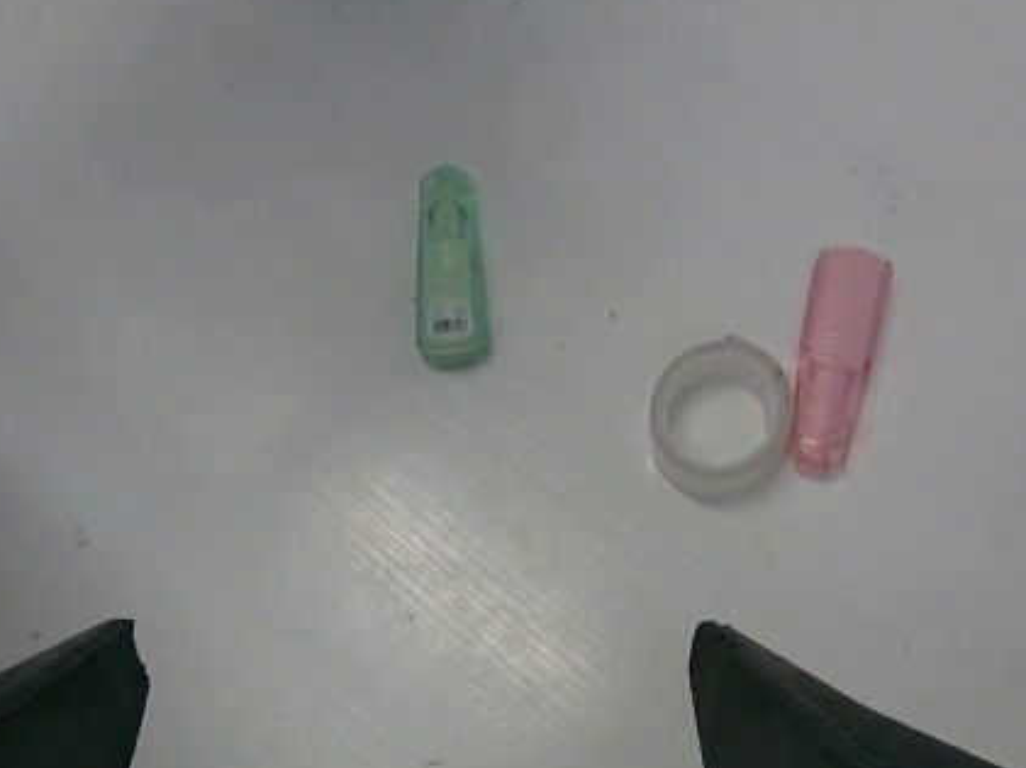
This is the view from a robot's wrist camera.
Planning a pinch grasp: is the mint-green block near 452,271 narrower than the 6 cm finger gap?
1. No
2. Yes
2
Find the depth of the mint-green block near 452,271.
1. 37 cm
2. 75 cm
3. 18 cm
1
Estimate the distance that separates the mint-green block near 452,271 and the pink block near 837,354.
1. 14 cm
2. 8 cm
1
